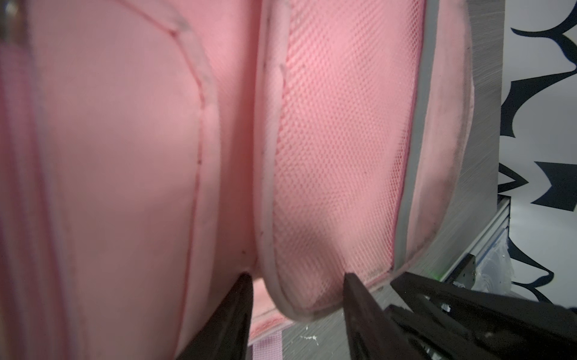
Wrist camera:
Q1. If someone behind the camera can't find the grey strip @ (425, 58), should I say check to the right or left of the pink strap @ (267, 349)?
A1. right

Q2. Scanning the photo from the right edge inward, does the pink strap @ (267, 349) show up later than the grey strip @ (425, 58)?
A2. yes

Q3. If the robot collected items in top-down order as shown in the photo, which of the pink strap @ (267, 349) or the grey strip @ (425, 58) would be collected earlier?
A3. the grey strip

